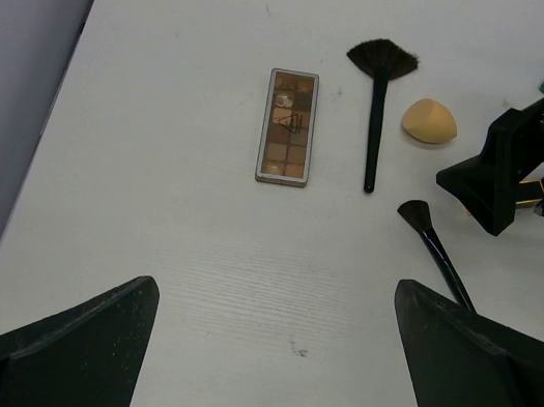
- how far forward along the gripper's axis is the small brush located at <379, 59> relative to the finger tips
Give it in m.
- Along where the gripper points, the separation between its tips and the small brush located at <379, 59> is 0.353 m.
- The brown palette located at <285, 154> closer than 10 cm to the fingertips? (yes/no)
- no
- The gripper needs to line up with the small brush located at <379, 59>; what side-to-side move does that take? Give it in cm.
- In the left-right direction, the small brush located at <379, 59> is displaced from the claw by 10.2 cm right.
